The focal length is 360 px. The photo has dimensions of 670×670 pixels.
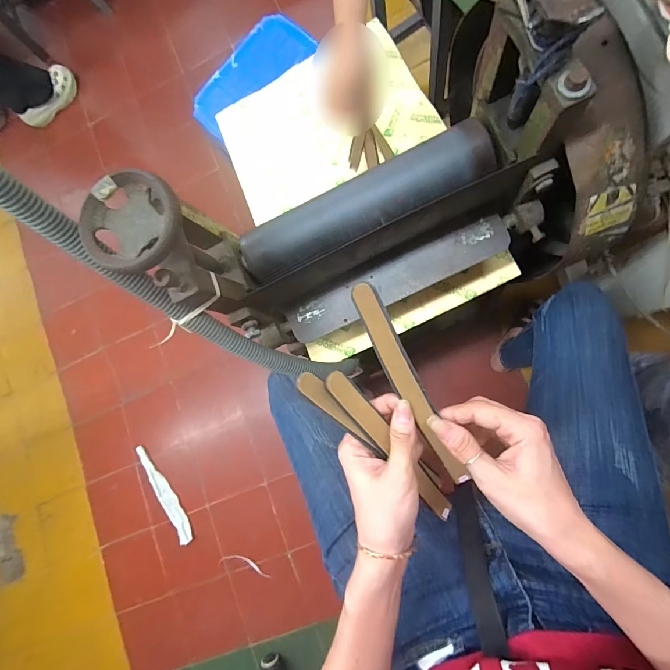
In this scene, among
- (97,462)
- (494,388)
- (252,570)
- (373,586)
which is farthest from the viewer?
(97,462)

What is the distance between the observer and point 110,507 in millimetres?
1188

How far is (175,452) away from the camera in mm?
1169

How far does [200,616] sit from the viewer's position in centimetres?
114.4

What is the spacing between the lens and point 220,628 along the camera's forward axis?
1126mm

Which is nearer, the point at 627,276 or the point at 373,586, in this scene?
the point at 373,586

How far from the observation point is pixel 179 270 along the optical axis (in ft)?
1.090

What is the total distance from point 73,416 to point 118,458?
218mm

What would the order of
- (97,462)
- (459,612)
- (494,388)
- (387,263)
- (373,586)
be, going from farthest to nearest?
(97,462), (494,388), (387,263), (459,612), (373,586)

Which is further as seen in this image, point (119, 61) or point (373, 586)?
point (119, 61)

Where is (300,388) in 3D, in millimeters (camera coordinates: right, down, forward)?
(-26, 40, 283)

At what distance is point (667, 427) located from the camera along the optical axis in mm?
688

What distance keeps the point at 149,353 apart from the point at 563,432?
1.212m

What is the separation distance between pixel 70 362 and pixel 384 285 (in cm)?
126.7

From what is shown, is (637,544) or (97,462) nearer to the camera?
(637,544)

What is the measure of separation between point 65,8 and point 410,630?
6.307 feet

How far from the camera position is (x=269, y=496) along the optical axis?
1.085 metres

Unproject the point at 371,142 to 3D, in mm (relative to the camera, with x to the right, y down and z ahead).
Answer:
(59, -310, 558)

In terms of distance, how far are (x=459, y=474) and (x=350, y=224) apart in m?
0.278

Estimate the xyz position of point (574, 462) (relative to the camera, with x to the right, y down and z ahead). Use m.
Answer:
(0.279, 0.147, 0.409)

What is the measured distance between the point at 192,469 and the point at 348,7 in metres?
1.183

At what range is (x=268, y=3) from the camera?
1181 mm

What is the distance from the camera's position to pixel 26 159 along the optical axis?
1284 millimetres
